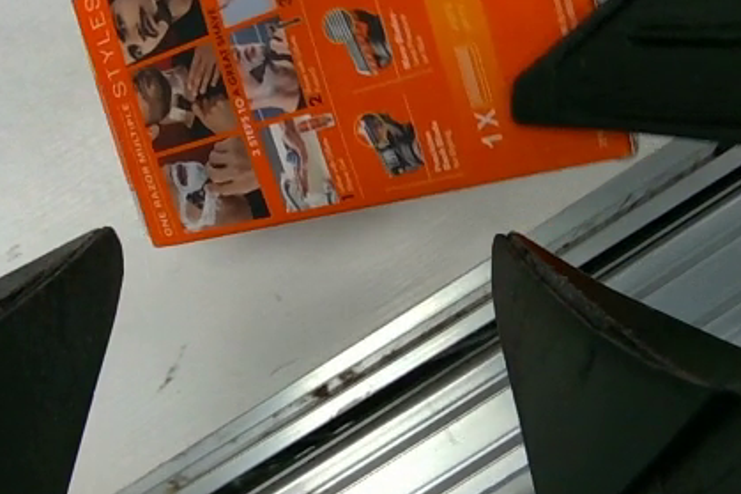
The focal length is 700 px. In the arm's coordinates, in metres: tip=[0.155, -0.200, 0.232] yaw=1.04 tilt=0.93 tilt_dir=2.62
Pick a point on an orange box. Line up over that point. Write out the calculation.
Orange box: at (313, 59)
Spot straight below the gripper: (320, 228)
Gap right in the picture ≈ -0.003 m
Gap up in the picture ≈ 0.052 m
Picture right, in the arm's axes = (cos(yaw), sin(yaw)) = (cos(1.04), sin(1.04)) = (0.506, 0.862)
Picture up, in the arm's axes = (-sin(yaw), cos(yaw)) = (-0.862, 0.506)
Move = gap right × picture right + gap up × picture up = -0.003 × (0.506, 0.862) + 0.052 × (-0.862, 0.506) = (-0.046, 0.024) m
New position = tip + move = (0.155, -0.200) + (-0.046, 0.024) = (0.109, -0.176) m
Distance to move = √((-0.046)² + 0.024²) = 0.052 m
Already lined up (within 0.02 m)? 0.052 ≥ 0.02, so no
